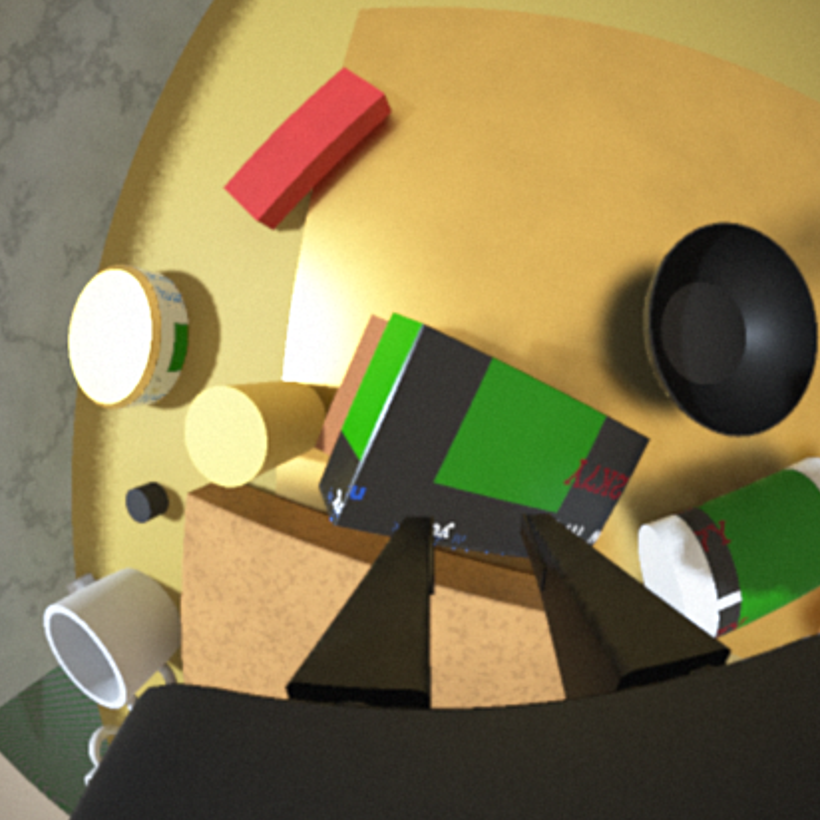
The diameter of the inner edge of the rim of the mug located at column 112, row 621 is 70 mm.
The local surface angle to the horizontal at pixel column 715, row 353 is 0 deg.
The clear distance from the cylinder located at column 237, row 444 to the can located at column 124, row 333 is 57 mm.
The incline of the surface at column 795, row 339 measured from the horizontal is 67 deg.
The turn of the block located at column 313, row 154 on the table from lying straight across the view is 46 deg.
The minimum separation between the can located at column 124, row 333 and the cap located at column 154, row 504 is 50 mm.
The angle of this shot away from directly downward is 11 deg.
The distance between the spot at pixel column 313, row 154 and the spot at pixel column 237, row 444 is 148 mm.
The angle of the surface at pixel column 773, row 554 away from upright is 64 deg.
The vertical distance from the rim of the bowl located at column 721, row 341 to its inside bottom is 37 mm.
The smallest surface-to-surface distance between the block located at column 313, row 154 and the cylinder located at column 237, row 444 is 83 mm.
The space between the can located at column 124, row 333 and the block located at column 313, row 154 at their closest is 65 mm.
